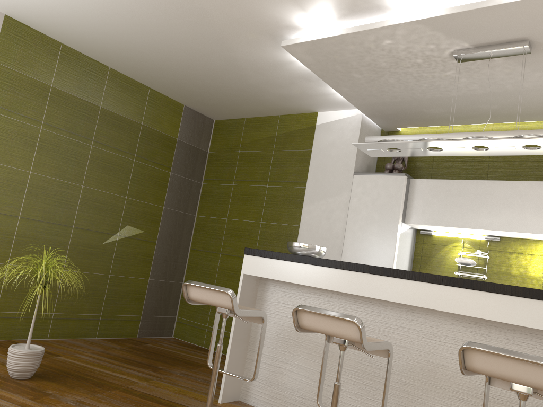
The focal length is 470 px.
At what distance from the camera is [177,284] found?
5.70 meters

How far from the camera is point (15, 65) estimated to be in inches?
161

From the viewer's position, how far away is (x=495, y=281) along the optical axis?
4140 mm

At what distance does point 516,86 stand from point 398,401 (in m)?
2.45

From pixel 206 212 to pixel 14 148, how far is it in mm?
2291

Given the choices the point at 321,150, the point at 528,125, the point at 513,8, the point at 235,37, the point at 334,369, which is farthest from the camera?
the point at 321,150

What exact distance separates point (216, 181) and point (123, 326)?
198 cm

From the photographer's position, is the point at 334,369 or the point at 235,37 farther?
the point at 235,37

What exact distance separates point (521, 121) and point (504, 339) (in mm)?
2388

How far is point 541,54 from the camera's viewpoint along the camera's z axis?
10.0 feet

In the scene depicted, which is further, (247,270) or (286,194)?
(286,194)

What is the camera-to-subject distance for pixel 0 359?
3.54m

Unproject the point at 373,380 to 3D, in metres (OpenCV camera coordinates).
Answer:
(0.64, 1.12, 2.97)

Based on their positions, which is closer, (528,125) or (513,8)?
(513,8)

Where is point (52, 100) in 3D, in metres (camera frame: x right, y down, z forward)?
(-2.03, -0.96, 4.37)

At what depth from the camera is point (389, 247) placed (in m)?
4.30

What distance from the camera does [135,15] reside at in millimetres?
3641

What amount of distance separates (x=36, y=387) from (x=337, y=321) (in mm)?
2098

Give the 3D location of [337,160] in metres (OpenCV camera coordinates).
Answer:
(0.68, -0.44, 4.82)

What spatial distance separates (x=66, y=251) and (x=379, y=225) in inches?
119

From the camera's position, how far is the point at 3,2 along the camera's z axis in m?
3.80

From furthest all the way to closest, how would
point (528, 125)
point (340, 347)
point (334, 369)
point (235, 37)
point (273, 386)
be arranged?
1. point (528, 125)
2. point (235, 37)
3. point (273, 386)
4. point (334, 369)
5. point (340, 347)

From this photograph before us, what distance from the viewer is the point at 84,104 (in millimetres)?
4627
